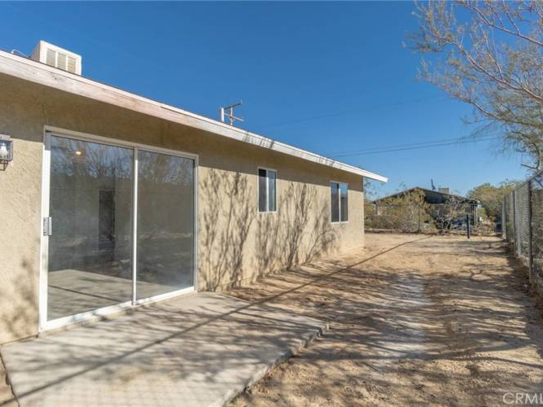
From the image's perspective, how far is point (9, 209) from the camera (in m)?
2.85

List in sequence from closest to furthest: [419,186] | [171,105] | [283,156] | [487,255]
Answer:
[171,105]
[283,156]
[487,255]
[419,186]

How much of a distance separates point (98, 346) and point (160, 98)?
2.84m

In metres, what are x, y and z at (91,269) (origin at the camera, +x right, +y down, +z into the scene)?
(-2.09, 0.77, 3.55)

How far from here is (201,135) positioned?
4.92m

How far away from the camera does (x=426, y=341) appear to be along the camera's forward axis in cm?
336

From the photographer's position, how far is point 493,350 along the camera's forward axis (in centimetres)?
303

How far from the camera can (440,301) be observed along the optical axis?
487cm

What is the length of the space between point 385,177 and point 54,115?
1146 cm

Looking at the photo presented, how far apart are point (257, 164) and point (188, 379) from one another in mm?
4482

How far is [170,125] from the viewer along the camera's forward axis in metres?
4.39

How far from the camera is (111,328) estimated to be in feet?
10.8

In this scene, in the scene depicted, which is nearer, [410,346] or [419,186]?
[410,346]

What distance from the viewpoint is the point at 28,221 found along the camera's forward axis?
2.97m

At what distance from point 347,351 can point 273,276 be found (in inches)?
138

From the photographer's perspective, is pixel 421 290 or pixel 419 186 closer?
pixel 421 290

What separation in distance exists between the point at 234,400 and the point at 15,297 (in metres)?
2.29

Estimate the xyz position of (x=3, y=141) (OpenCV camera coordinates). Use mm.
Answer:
(-2460, -570, 2790)

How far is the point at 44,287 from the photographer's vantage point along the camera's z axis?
3.08 m

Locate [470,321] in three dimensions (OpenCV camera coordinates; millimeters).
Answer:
(2384, 1421, 3832)

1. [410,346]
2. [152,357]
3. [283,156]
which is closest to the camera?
[152,357]

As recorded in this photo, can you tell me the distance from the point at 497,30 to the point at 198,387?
5.16 metres
